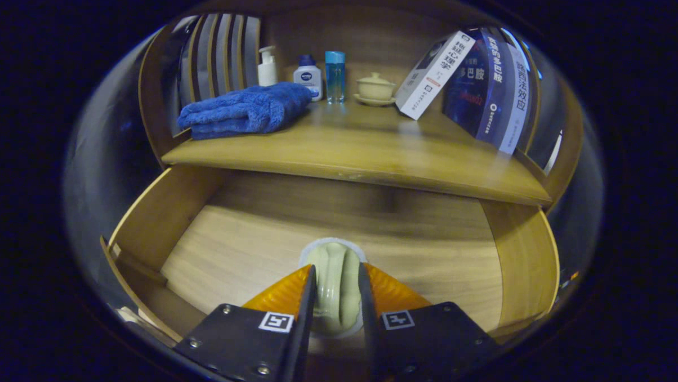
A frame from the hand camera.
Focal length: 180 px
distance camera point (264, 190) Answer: 29.7cm
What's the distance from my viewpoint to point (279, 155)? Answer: 15.6cm
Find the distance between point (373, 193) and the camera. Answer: 28.9cm
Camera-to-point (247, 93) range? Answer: 16.7cm
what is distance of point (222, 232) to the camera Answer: 22.7cm
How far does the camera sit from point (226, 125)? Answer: 18.6cm
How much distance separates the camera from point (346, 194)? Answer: 28.8cm
